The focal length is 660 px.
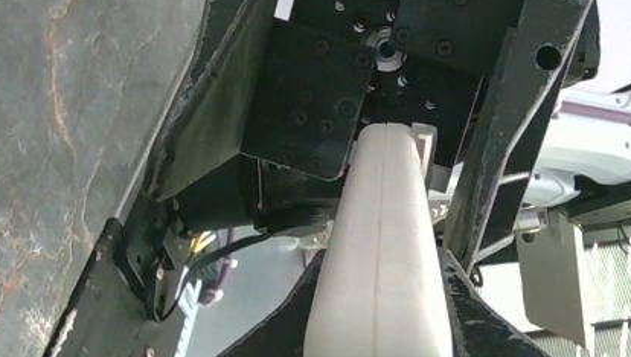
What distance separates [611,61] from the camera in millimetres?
769

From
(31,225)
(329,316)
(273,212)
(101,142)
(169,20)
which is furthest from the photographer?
(169,20)

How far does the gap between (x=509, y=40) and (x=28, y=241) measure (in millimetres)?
279

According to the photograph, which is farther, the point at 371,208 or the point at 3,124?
the point at 3,124

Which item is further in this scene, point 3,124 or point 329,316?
point 3,124

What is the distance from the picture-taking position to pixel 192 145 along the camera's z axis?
0.18 metres

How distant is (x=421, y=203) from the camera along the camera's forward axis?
11.4 cm

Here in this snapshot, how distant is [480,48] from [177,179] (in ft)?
0.36

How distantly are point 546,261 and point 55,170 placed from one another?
907 millimetres

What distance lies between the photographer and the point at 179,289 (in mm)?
526

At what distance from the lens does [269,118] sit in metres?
0.24

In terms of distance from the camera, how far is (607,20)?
73.6cm

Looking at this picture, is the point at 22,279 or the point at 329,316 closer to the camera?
the point at 329,316

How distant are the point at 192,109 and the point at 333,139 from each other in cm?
6.9

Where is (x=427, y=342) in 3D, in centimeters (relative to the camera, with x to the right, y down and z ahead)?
(1.3, 1.8, 7.3)

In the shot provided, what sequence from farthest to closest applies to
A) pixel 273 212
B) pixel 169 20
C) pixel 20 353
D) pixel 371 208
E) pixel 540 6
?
pixel 169 20 > pixel 273 212 > pixel 20 353 > pixel 540 6 > pixel 371 208

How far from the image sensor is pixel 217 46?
0.19m

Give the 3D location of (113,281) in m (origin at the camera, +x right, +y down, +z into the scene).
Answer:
(-0.128, 0.066, 0.440)

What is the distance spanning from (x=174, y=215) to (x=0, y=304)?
7.38 inches

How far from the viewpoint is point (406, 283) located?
3.26 inches

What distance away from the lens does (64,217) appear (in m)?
0.40

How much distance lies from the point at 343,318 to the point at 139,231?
0.41m

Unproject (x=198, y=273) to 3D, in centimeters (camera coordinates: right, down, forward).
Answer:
(-9.7, 8.1, 57.3)
